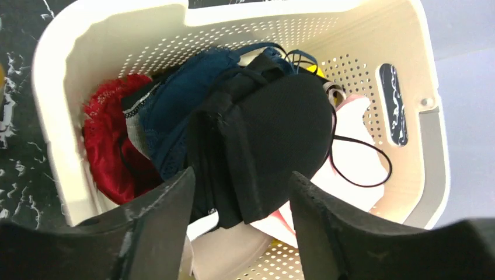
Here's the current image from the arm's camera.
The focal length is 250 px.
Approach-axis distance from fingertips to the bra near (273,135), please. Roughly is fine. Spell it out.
two inches

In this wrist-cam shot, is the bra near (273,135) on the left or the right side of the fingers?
right

